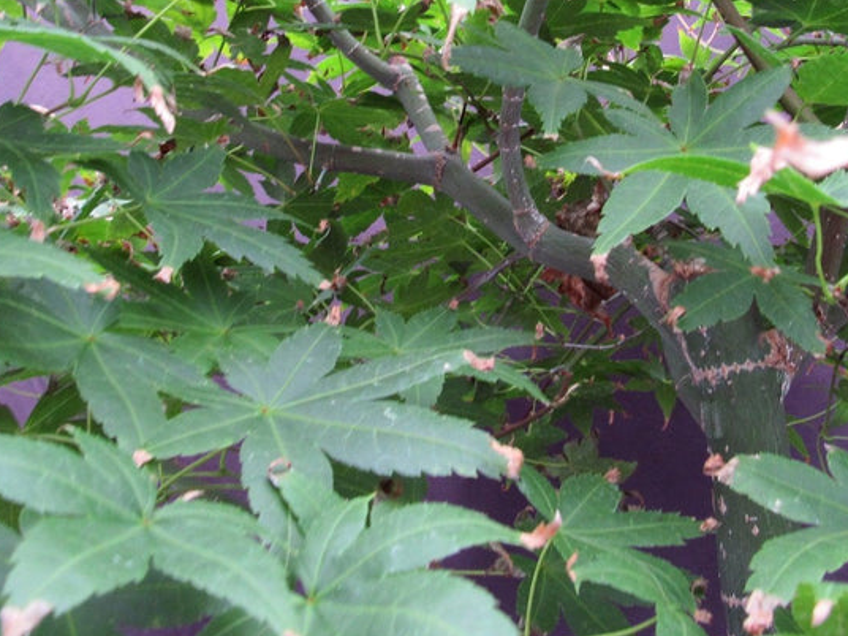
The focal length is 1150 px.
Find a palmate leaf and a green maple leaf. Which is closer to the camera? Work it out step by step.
Palmate leaf: pixel (114, 527), depth ≈ 19.7 cm
Green maple leaf: pixel (326, 416), depth ≈ 24.5 cm
Compare the depths: 19.7 < 24.5
Closer: palmate leaf
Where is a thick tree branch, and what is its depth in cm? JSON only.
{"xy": [369, 59], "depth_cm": 32.1}
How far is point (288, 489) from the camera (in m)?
0.222
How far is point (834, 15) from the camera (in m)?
0.350
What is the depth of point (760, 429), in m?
0.317
